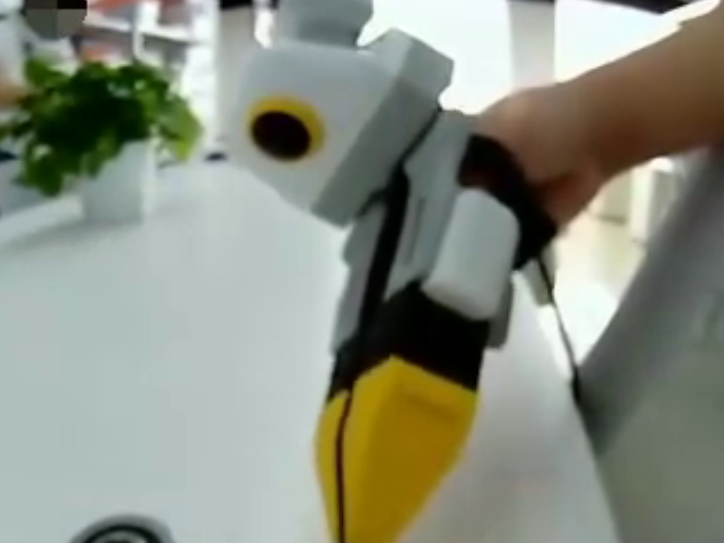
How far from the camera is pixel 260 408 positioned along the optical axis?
229mm

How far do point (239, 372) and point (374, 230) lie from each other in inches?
5.35

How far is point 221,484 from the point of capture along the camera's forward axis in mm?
175

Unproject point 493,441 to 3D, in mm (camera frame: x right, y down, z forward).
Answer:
(60, 74, 204)

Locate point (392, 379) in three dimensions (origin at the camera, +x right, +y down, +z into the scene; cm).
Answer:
(0.8, 2.8, 12.6)

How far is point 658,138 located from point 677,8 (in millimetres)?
5798

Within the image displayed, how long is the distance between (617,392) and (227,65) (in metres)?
5.392

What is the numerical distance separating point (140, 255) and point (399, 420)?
1.552 feet

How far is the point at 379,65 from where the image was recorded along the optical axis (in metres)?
0.146

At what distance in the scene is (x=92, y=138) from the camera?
25.44 inches

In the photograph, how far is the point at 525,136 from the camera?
187 millimetres

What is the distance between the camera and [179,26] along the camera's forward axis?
143.02 inches

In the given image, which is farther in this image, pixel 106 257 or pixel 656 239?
pixel 106 257

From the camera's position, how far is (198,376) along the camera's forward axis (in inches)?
10.14

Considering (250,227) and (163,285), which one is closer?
(163,285)

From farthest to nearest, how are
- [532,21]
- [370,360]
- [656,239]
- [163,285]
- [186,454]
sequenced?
[532,21] → [163,285] → [656,239] → [186,454] → [370,360]

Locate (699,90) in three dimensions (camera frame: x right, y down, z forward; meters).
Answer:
(0.155, -0.091, 0.175)

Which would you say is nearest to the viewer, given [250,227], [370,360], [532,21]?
[370,360]

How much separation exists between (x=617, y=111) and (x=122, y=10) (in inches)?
148.21

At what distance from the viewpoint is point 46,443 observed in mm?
192

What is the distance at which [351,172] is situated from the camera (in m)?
0.168

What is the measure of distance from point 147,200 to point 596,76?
2.488 ft

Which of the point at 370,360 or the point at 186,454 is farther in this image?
the point at 186,454
